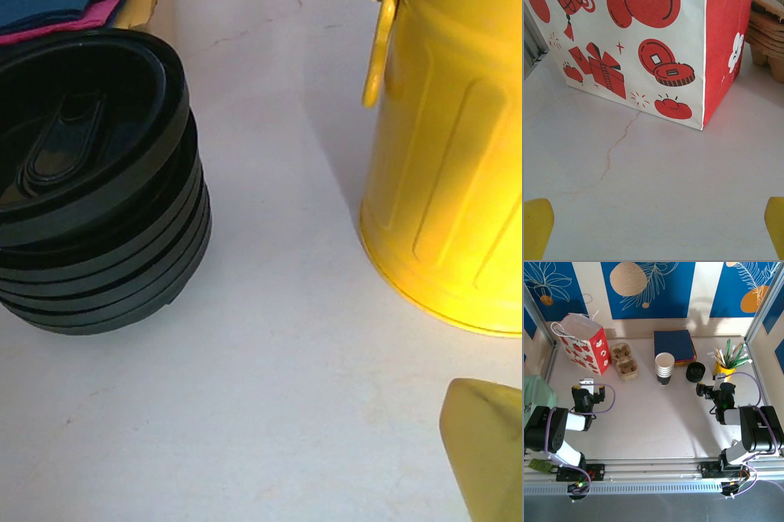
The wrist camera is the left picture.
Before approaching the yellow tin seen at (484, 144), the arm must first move 6.5 cm to the right and 4.0 cm up.
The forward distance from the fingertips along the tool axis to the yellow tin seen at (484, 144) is 4.1 cm.
